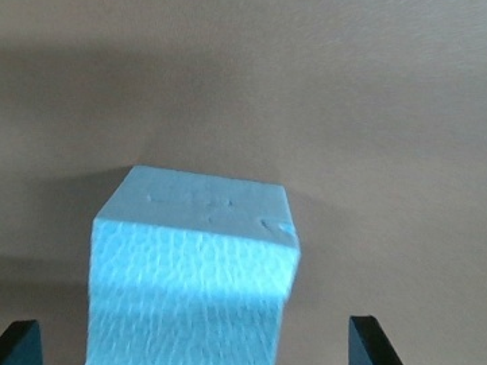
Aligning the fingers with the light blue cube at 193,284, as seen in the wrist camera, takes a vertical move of two centimetres up.
